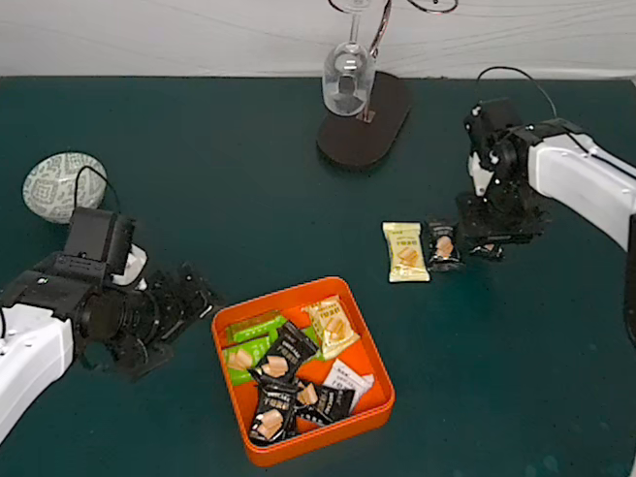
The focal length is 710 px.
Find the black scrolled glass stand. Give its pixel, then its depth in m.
(357, 141), 1.153 m
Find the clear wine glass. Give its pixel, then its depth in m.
(350, 73), 0.966 m
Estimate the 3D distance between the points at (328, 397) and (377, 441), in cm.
7.6
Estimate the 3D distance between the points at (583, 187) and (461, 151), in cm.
48.5
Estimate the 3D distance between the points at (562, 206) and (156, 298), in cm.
43.0
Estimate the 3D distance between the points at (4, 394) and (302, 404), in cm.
42.1
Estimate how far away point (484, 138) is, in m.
0.851
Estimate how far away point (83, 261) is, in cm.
67.6
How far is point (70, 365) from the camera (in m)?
0.601
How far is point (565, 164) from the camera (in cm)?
69.1
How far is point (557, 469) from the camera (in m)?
0.830
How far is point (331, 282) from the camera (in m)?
0.925
